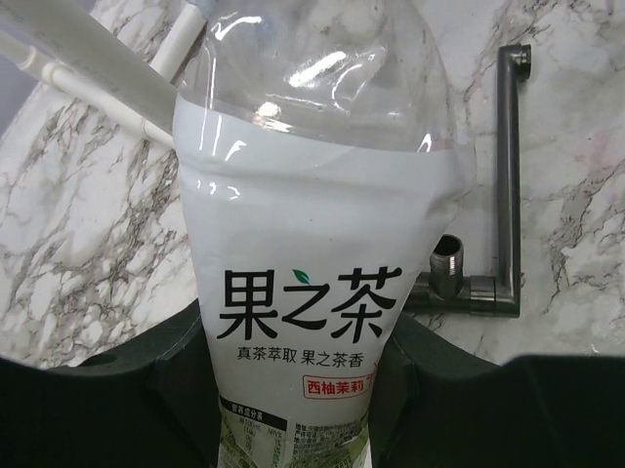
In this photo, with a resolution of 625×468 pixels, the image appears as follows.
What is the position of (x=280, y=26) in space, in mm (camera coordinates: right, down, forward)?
(-7, -45, 80)

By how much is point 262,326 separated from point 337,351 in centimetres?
1.9

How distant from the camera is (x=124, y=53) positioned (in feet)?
0.611

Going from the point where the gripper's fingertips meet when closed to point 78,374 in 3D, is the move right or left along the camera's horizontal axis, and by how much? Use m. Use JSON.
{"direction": "left", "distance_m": 0.024}

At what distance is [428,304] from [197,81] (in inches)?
8.55

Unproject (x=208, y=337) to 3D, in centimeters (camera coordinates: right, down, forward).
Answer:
(-2.8, 2.5, 9.8)

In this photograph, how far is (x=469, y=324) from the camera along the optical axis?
264 mm

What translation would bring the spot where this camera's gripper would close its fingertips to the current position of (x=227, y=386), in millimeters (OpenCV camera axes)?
(-17, 20, -49)

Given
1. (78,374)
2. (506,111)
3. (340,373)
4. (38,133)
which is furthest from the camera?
(38,133)

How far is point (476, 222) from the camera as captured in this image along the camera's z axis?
0.910 feet

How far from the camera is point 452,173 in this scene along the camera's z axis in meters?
0.078

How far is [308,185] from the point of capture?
0.241ft

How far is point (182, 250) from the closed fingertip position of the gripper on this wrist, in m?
0.256

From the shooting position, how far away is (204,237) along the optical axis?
81mm

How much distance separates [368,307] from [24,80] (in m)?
0.660

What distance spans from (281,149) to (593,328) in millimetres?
256

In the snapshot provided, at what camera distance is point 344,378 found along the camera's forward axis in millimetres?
95

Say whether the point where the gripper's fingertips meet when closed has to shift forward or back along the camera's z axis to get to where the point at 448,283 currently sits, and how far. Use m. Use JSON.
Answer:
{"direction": "forward", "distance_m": 0.090}

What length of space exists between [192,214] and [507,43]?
31.6 cm

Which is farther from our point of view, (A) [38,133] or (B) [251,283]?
(A) [38,133]

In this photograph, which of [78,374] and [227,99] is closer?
[78,374]

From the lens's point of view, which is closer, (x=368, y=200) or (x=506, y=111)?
(x=368, y=200)

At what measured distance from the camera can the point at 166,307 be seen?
365 millimetres

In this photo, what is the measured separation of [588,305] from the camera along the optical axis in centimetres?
24.1

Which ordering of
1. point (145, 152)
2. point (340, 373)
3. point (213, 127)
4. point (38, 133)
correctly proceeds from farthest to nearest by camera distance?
point (38, 133) → point (145, 152) → point (340, 373) → point (213, 127)

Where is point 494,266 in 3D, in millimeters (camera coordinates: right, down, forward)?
(125, 20, 267)

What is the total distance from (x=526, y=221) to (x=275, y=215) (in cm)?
24.4
